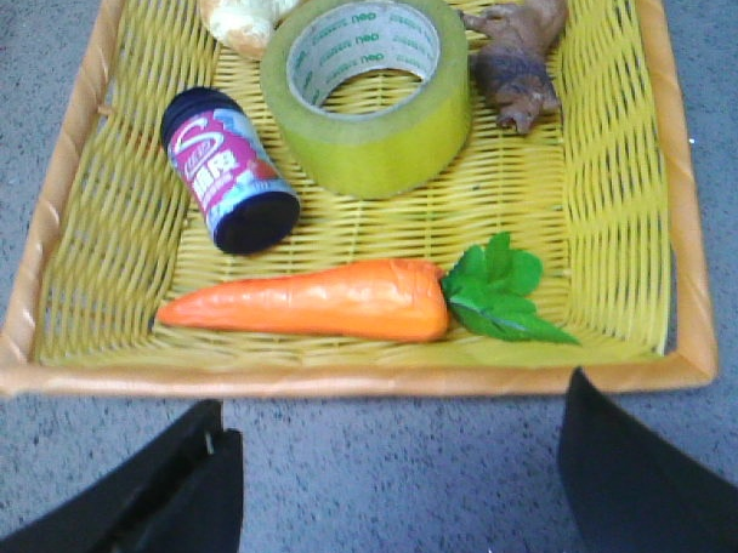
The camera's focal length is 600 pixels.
Q: Where does the carrot lie, in inches, relative to the point between the gripper's closed fingertips? Use camera axes x right, y up, z backward.
A: -0.1, 0.8, -6.0
Q: Estimate the position of the tape with respect to the gripper's fingertips: three numbers x, y, z in inches, camera axes x right, y up, z backward.
A: -0.2, 3.6, -7.2
